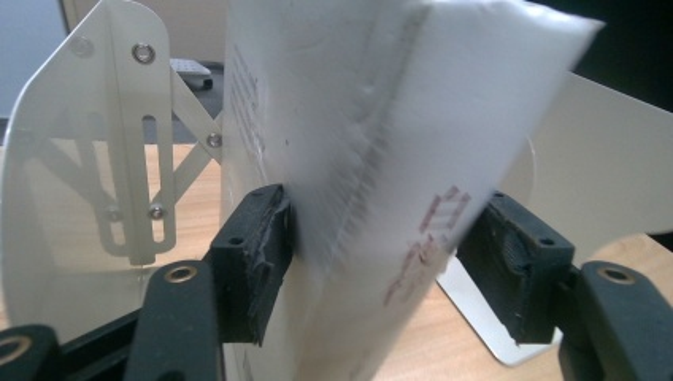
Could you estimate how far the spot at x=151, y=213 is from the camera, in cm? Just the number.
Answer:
21.4
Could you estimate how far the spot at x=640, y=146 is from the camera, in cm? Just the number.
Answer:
22.8
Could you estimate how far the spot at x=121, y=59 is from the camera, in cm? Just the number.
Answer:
15.8
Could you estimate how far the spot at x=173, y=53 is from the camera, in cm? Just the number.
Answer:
126.4
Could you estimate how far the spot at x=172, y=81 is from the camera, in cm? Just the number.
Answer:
17.5
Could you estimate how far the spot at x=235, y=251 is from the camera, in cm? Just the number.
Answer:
6.8
